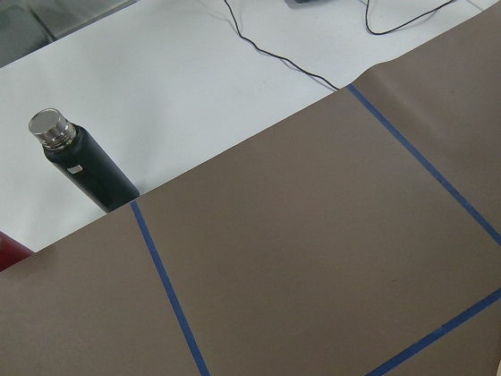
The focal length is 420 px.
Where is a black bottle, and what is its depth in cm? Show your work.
Pixel: (85, 169)
Opposite edges: (65, 175), (99, 144)
Span in pixels = sqrt((99 - 65)**2 + (175 - 144)**2) = 46 px
Physical span ~ 6.9 cm
Depth = focal length * physical span / span in pixels = 420 * 6.9 / 46 = 63.0 cm
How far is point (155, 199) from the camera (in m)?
0.65
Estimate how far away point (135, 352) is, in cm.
53.5
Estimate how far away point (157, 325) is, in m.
0.55
